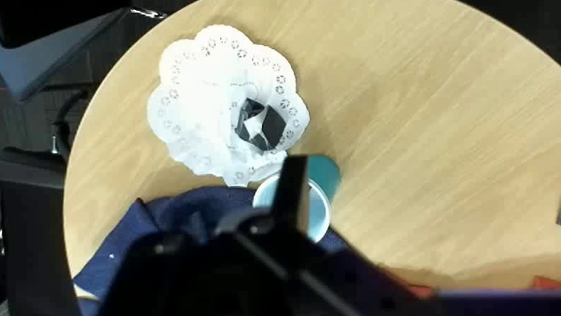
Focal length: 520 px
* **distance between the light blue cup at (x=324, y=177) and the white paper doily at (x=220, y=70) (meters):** 0.20
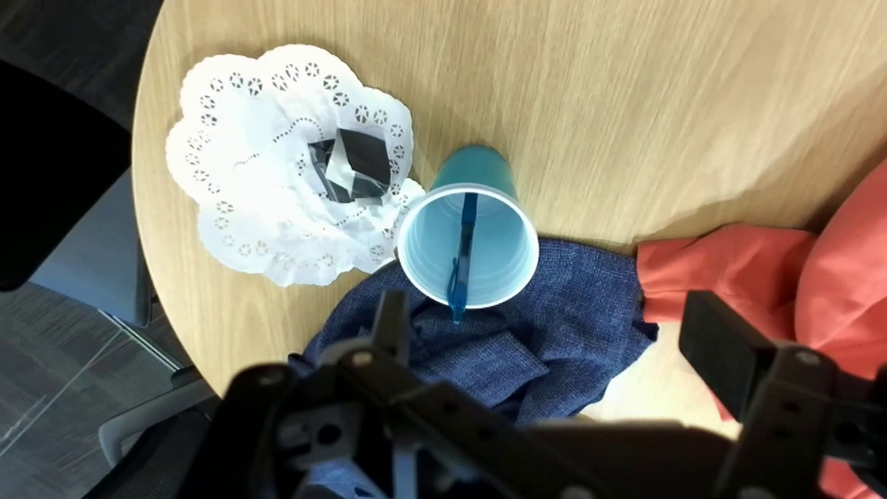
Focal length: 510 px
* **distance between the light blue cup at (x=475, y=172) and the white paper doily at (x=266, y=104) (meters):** 0.19
